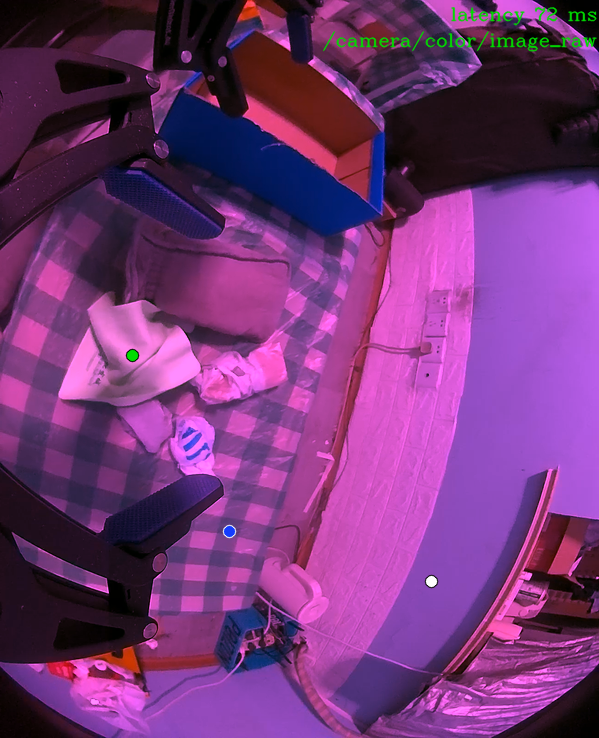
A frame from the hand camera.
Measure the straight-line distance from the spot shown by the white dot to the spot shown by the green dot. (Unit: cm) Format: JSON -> {"estimate_cm": 86.0}
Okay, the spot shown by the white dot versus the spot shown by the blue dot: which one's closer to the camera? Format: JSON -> {"estimate": "spot shown by the blue dot"}
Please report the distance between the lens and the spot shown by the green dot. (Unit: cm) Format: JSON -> {"estimate_cm": 22.7}
